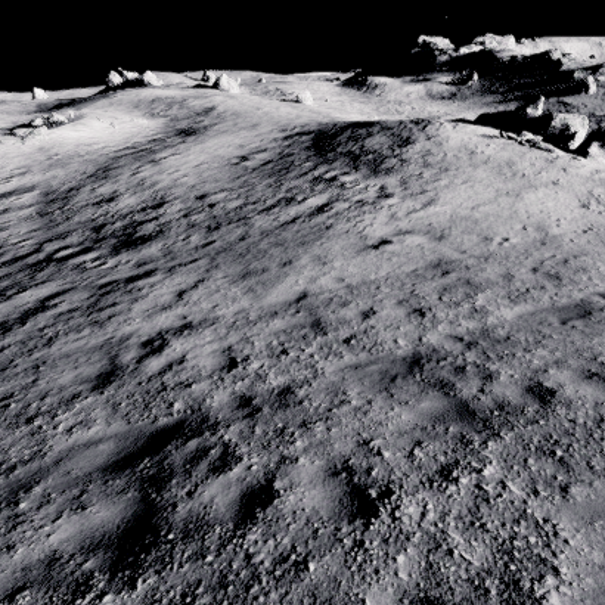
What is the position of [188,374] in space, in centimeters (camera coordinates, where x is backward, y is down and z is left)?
(-797, 120, 194)

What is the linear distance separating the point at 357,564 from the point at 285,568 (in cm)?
59

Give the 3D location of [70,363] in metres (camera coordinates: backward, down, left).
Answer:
(-8.71, 1.13, 4.33)

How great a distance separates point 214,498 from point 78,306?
8.56 metres

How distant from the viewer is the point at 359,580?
3736mm

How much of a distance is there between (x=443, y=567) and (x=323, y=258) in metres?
10.4

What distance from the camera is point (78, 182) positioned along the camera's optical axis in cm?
2794

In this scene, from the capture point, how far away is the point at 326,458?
5.40 meters

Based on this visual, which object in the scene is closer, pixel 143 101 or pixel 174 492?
pixel 174 492

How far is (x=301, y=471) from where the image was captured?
205 inches

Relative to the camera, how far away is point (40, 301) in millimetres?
12290

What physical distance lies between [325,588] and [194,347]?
5.91 metres

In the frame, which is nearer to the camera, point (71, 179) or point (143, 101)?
point (71, 179)

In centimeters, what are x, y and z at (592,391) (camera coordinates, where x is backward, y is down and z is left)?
(-640, 117, -385)

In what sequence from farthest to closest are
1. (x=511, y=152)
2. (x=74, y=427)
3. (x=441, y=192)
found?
(x=511, y=152), (x=441, y=192), (x=74, y=427)

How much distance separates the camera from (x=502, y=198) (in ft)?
60.8

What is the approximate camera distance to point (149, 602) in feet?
12.1

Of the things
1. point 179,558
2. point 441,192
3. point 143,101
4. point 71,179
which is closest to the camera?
point 179,558

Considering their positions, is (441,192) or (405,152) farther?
(405,152)

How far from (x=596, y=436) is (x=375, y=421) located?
2.47 metres

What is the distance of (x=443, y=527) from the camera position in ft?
13.9

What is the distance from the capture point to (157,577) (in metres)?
3.94

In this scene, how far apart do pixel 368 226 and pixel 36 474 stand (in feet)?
42.8
